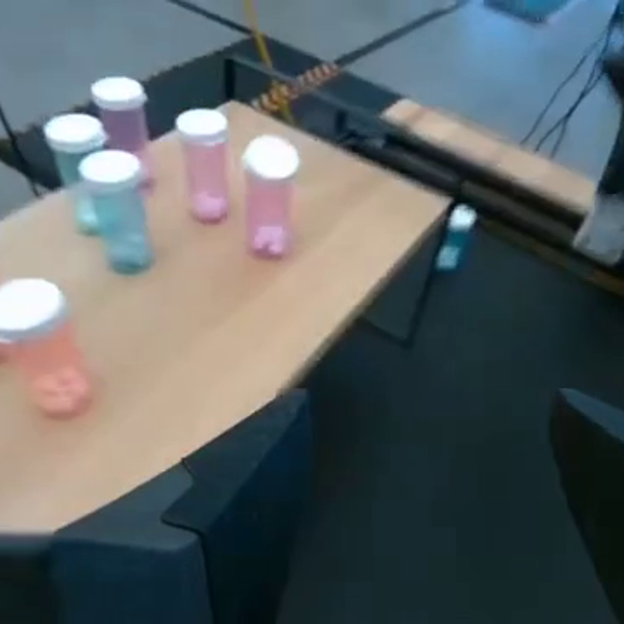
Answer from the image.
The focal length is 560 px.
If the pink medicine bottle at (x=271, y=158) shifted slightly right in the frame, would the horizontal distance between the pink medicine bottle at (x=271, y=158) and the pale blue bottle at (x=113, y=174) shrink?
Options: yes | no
no
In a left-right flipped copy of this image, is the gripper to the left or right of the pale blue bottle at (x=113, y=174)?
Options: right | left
left
